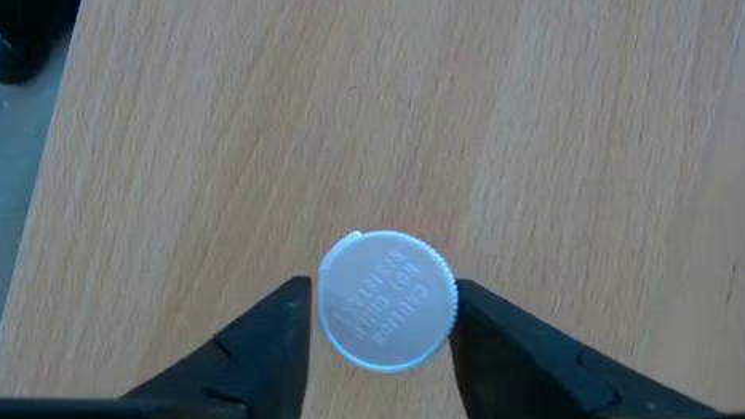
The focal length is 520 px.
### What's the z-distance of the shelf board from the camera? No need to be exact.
0.15 meters.

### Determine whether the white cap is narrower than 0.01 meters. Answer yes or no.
No.

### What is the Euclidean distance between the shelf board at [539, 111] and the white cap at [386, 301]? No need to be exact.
0.09 meters.

